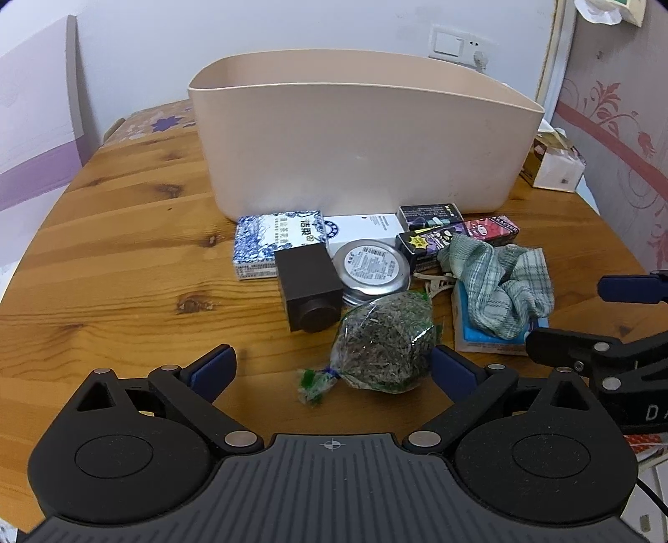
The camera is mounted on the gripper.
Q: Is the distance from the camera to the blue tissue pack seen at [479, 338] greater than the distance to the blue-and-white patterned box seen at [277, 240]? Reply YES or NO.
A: NO
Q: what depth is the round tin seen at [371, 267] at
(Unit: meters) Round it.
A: Looks like 0.20 m.
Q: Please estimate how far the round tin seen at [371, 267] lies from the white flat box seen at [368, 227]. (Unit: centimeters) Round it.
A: 5 cm
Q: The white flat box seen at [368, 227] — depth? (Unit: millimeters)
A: 232 mm from the camera.
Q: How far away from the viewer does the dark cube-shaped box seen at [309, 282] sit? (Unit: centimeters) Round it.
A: About 17 cm from the camera.
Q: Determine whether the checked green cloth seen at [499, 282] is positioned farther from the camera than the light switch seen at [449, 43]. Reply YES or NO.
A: NO
